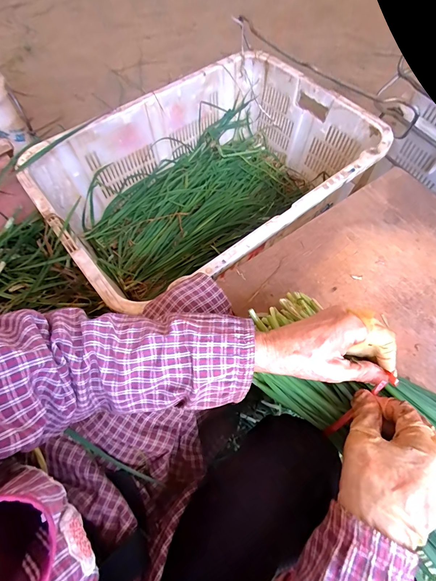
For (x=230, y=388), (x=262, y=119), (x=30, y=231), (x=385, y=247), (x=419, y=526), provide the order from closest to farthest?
(x=419, y=526)
(x=230, y=388)
(x=385, y=247)
(x=30, y=231)
(x=262, y=119)

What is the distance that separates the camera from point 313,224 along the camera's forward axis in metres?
0.48

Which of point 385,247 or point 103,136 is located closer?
point 385,247

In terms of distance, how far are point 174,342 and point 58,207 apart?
539 millimetres

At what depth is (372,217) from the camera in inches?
19.02

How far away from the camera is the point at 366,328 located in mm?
261

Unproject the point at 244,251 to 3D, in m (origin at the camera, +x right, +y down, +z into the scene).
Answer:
(0.044, -0.066, 0.479)

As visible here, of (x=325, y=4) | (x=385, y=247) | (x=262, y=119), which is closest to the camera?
(x=385, y=247)

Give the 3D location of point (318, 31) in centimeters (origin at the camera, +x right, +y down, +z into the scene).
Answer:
(47.5, -123.1, 135.8)

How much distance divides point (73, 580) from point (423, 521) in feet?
0.80

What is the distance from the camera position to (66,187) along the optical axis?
66.9 centimetres

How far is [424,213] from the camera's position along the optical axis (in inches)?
19.28

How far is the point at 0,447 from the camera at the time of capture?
0.19 metres

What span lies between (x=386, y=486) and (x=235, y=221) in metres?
0.61

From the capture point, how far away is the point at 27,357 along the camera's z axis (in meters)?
0.23

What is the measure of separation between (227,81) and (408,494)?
88.8cm

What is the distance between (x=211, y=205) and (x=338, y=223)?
1.186 ft

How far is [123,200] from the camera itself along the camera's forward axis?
0.80 metres

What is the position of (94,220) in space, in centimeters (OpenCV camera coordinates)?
(-33.1, -18.8, 76.9)

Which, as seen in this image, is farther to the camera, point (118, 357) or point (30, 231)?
point (30, 231)

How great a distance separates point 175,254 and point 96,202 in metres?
0.26

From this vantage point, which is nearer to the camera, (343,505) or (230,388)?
(343,505)

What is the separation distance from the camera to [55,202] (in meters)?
0.64
